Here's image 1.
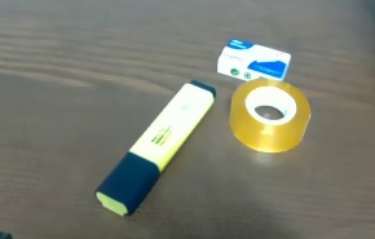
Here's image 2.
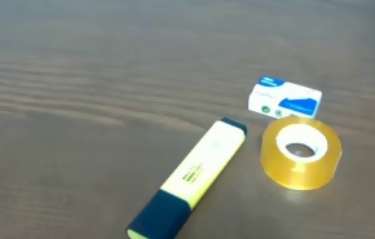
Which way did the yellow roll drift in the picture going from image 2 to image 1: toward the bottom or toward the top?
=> toward the top
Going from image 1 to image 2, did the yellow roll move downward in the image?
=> yes
